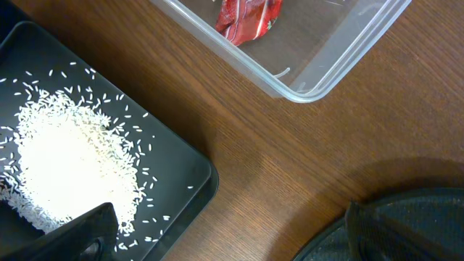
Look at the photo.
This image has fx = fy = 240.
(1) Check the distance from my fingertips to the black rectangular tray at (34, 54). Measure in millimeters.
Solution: 269 mm
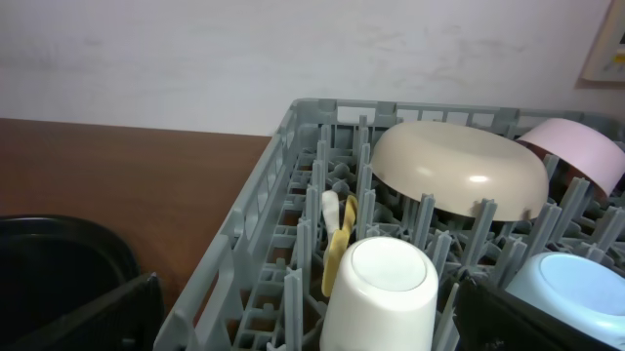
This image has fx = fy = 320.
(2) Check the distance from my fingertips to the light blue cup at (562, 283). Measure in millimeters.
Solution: 169 mm
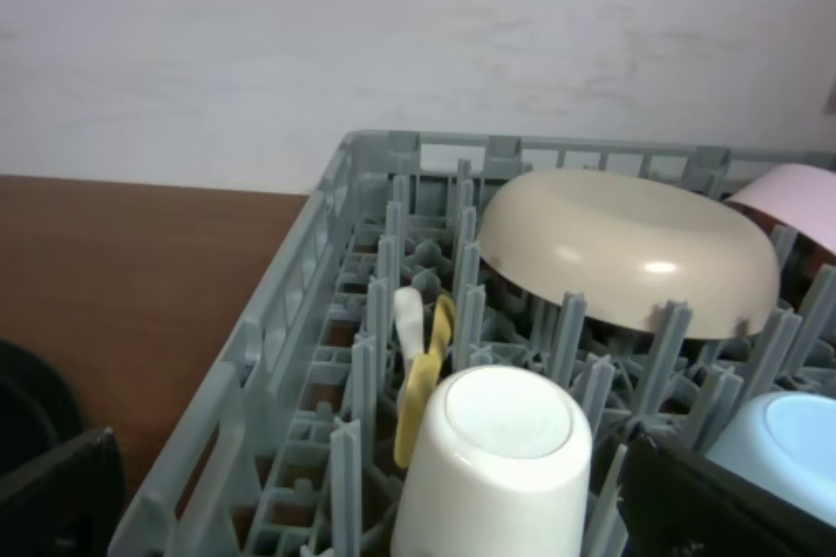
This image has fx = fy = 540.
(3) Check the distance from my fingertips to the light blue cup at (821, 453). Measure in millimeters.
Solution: 171 mm
